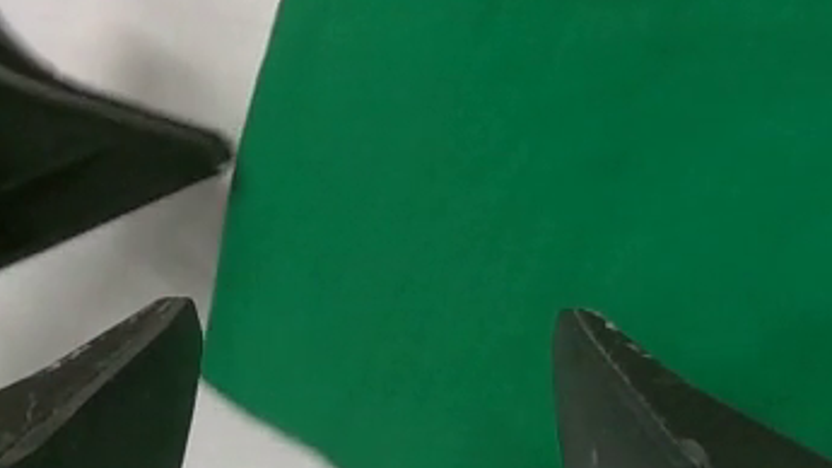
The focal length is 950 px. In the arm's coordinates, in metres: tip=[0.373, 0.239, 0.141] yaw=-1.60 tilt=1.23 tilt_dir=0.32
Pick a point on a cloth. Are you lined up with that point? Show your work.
Cloth: at (717, 71)
Spot straight below the gripper: (725, 368)
Offset right in the picture ~ 0.004 m
Offset up in the picture ~ 0.077 m
Picture right, in the arm's axes = (cos(yaw), sin(yaw)) = (cos(-1.60), sin(-1.60)) = (-0.029, -1.000)
Picture up, in the arm's axes = (-sin(yaw), cos(yaw)) = (1.000, -0.029)
Move = offset right * picture right + offset up * picture up = 0.004 * (-0.029, -1.000) + 0.077 * (1.000, -0.029) = (0.077, -0.006) m
New position = tip + move = (0.373, 0.239) + (0.077, -0.006) = (0.450, 0.233) m
Distance to move = sqrt(0.077**2 + (-0.006)**2) = 0.077 m
Lined up (within 0.02 m)? 0.077 >= 0.02, so no
